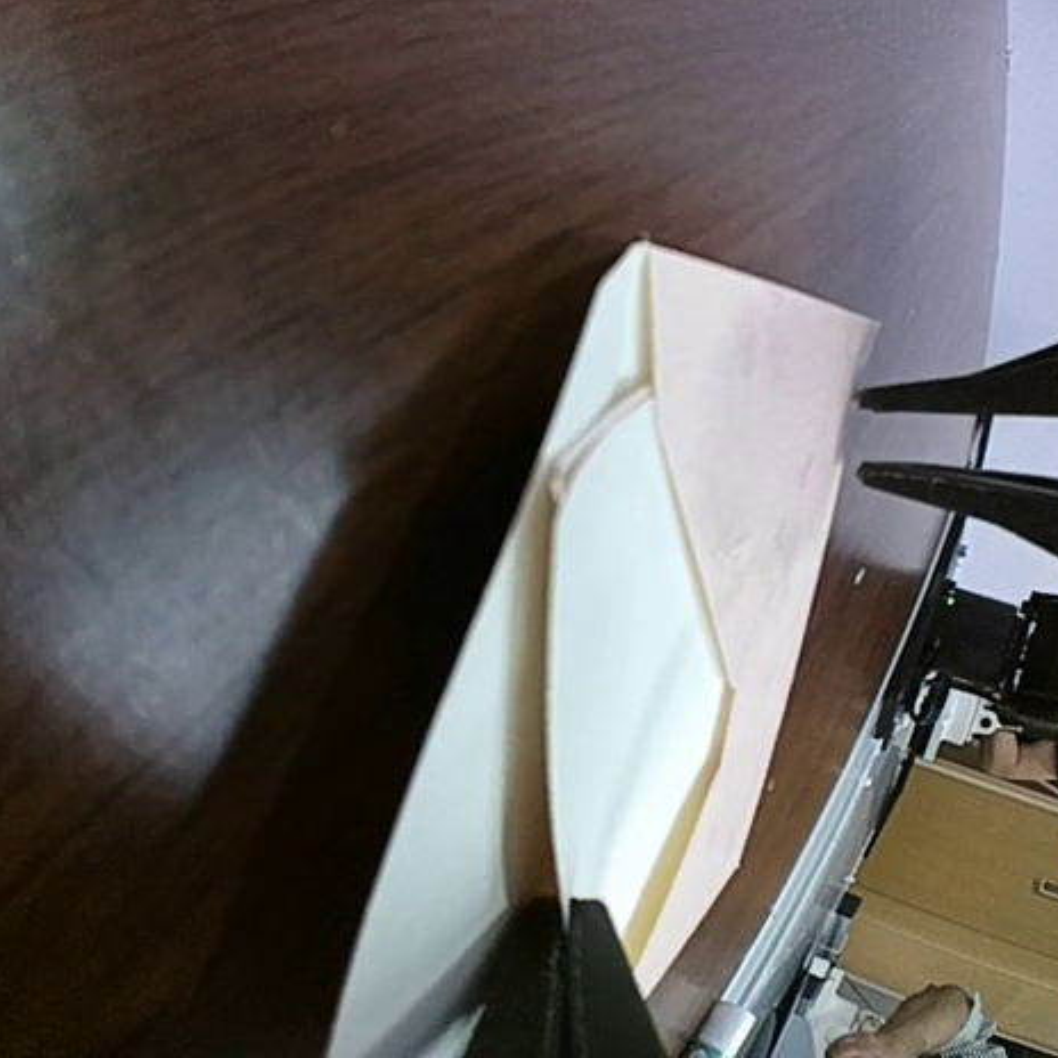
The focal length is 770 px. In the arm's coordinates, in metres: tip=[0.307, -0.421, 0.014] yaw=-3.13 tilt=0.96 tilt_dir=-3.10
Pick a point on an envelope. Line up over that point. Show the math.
Envelope: pixel (596, 755)
Spot straight below the gripper: (515, 903)
Gap right in the image ≈ 0.015 m
Gap up in the image ≈ 0.018 m
Image right, in the arm's axes = (cos(yaw), sin(yaw)) = (cos(-3.13), sin(-3.13)) = (-1.000, -0.012)
Image up, in the arm's axes = (-sin(yaw), cos(yaw)) = (0.012, -1.000)
Move = gap right × image right + gap up × image up = 0.015 × (-1.000, -0.012) + 0.018 × (0.012, -1.000) = (-0.015, -0.018) m
Target = tip + move = (0.307, -0.421) + (-0.015, -0.018) = (0.292, -0.439) m
Distance to move = √((-0.015)² + (-0.018)²) = 0.023 m
Already lined up (within 0.02 m)? 0.023 ≥ 0.02, so no
